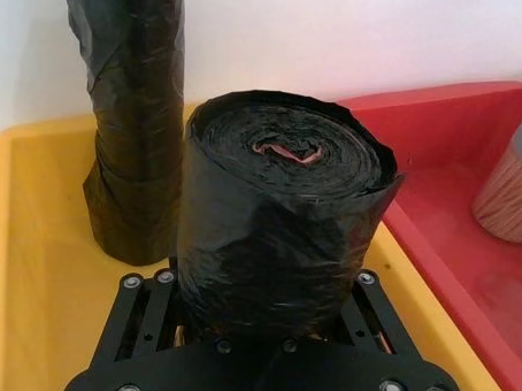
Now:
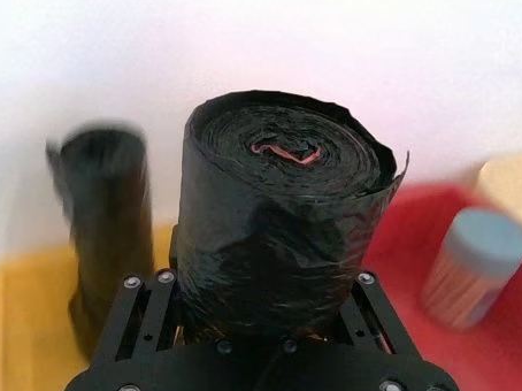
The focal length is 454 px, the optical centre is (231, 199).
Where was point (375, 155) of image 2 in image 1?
on the gripper
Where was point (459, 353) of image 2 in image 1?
[515, 267]
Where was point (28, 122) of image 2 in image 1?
out of view
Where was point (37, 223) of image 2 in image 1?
[49, 83]
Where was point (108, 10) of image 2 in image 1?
out of view
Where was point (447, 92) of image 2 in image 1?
out of view
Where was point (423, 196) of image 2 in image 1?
[488, 93]
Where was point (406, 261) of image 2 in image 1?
[456, 171]
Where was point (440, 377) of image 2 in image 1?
on the gripper
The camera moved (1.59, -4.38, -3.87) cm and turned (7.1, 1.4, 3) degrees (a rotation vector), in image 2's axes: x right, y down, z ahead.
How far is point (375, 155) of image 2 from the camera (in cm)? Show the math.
Same point in image 1: it moves with the camera, so can't triangulate
Depth ~ 10.9 cm
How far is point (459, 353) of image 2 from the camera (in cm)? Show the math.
Same point in image 1: (515, 267)
Lens distortion: small
Without the rotation = (515, 267) rotated by (-7.1, -1.4, -3) degrees = (511, 309)
Shift in x = 511 - 459 = 52 px
Pixels from centre = 511 - 231 = 280 px
Depth = (focal length * move right - pixels from centre * move ahead) / shift = (454 * 1.59 - 280 * (-3.87)) / 52 = (721.86 - (-1083.6)) / 52 = 1805.46 / 52 = 34.7 cm
